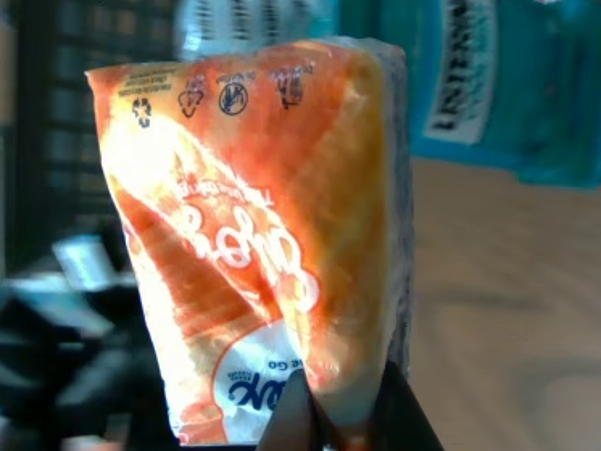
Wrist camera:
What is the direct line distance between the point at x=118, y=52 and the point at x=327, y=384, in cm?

44 centimetres

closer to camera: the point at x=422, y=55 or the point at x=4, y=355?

the point at x=422, y=55

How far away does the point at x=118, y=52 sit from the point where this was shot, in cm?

45 centimetres

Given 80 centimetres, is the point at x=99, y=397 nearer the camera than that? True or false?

true

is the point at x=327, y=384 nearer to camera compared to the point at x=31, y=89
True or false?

true

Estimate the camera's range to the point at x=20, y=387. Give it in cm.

39 centimetres

